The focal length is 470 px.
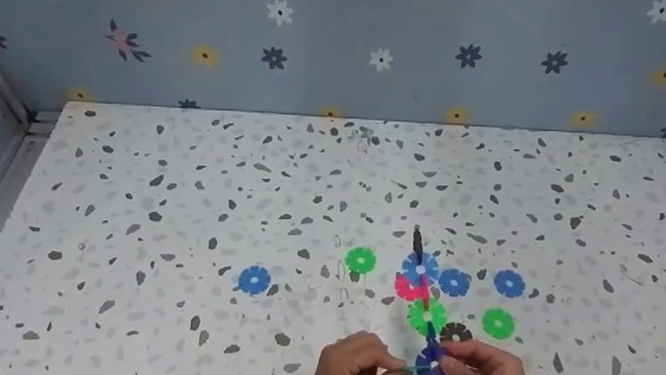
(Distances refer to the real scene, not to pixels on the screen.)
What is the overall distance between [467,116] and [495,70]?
0.092 m

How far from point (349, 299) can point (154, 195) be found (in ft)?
1.088

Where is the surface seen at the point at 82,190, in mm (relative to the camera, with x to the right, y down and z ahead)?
(-368, 6, 709)

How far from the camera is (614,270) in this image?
0.644 metres

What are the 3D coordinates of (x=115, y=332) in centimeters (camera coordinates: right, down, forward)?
(-26.8, 17.9, 57.0)

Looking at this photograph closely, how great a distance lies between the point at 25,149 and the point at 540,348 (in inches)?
32.74

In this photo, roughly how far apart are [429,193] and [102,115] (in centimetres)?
55.1

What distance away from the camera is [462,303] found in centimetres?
60.5

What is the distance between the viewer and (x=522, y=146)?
0.794m

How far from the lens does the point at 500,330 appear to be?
583 mm

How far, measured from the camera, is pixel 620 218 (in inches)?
27.72

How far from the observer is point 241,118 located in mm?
816

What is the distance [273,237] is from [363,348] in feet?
0.866

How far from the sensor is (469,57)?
2.410 ft

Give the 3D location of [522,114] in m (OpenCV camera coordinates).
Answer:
(0.321, -0.121, 0.806)

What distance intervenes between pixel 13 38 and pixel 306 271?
1.852ft

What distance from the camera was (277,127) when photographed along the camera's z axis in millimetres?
805

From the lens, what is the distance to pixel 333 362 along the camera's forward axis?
1.409 ft
